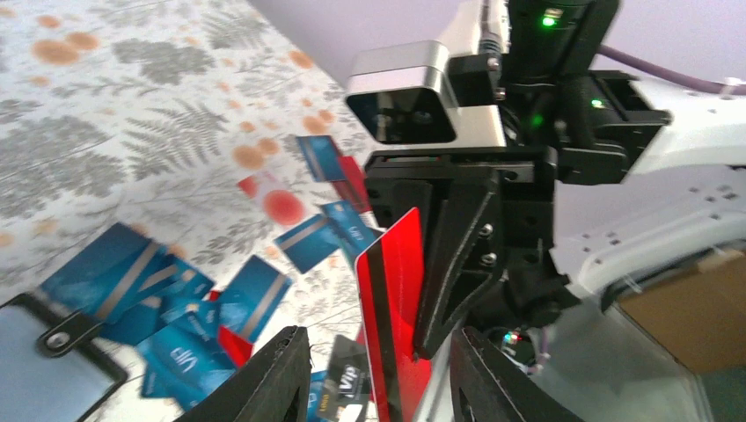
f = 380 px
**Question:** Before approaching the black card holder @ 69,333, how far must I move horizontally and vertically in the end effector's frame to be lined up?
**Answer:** Left by 22.5 cm and down by 12.5 cm.

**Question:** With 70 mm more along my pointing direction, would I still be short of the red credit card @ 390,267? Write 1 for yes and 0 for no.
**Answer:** 0

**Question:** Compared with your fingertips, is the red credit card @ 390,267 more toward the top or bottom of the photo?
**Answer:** Top.

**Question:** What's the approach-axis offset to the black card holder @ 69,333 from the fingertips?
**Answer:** 13.5 cm.

